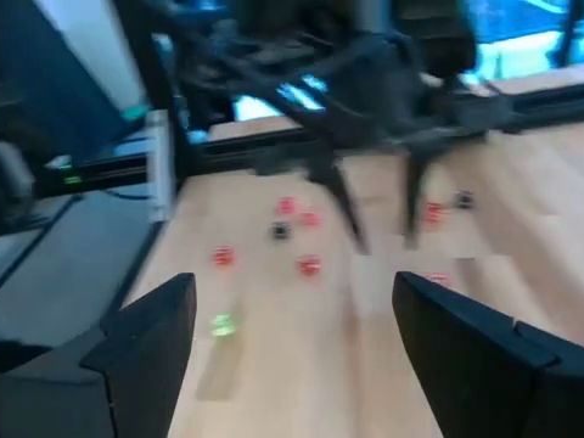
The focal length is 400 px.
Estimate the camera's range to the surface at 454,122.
Maybe 26.8 centimeters.

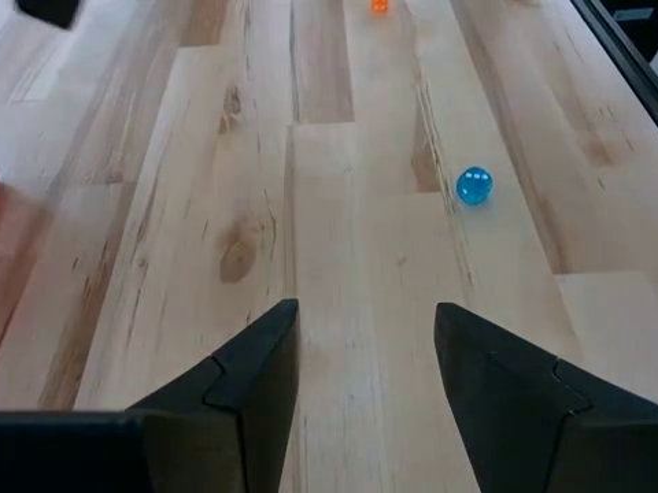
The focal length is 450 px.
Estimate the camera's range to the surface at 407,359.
Maybe 19.4 centimeters.

